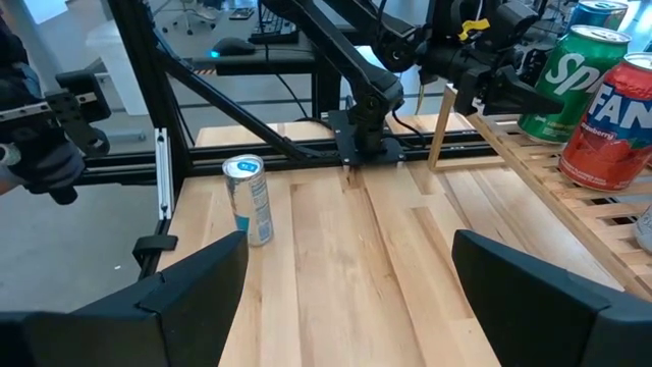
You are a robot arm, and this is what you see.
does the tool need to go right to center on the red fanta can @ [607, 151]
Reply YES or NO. YES
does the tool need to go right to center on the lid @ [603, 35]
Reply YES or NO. YES
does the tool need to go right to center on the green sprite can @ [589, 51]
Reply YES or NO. YES
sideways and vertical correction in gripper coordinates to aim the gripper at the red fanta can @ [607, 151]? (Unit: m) right by 0.259, then down by 0.023
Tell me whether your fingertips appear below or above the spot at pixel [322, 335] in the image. above
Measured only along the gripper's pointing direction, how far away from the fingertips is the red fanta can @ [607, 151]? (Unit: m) 0.206
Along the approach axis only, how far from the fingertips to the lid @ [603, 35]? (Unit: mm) 272
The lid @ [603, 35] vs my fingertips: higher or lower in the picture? higher
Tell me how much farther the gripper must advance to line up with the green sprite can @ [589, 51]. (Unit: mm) 261
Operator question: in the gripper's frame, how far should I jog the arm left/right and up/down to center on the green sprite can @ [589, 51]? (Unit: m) right by 0.257, then up by 0.066
